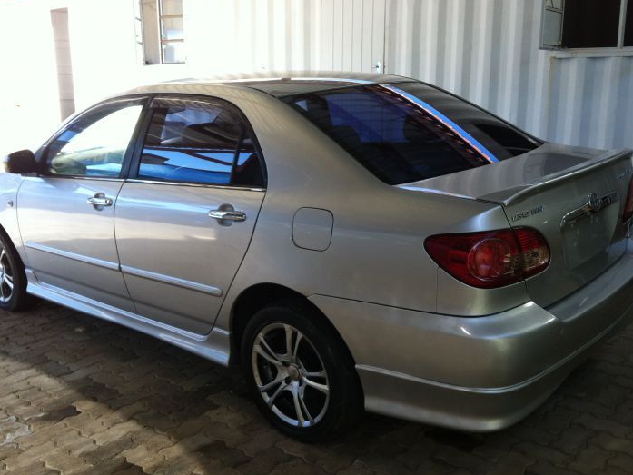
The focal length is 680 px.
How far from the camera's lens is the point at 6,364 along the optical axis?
13.2ft

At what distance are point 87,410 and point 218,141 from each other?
152 centimetres

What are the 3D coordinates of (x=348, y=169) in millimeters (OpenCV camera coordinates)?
(130, -278, 2792)

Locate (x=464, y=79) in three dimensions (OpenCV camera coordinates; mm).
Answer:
(1464, -1562, 6782)

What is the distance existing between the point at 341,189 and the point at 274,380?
0.97 m

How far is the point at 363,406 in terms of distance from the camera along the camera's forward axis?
2.87 meters

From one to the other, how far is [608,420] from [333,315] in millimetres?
1444

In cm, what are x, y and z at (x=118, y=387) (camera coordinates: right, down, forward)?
(-108, 82, 369)

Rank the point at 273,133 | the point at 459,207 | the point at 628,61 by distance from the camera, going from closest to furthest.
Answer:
the point at 459,207
the point at 273,133
the point at 628,61

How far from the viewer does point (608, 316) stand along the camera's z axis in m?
2.86

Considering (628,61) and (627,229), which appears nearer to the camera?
(627,229)

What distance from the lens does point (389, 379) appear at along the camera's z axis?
264 cm

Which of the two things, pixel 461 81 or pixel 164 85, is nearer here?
pixel 164 85

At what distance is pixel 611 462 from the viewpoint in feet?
9.24

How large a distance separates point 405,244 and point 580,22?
5316 millimetres

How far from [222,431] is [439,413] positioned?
1140mm

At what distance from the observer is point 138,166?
11.8 ft

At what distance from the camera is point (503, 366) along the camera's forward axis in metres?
2.39

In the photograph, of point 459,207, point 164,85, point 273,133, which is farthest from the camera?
point 164,85

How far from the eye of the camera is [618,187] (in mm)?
3079

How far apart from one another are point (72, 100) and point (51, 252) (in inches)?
369

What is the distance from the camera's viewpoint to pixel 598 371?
3.64 metres

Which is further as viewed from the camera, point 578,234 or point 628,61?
point 628,61
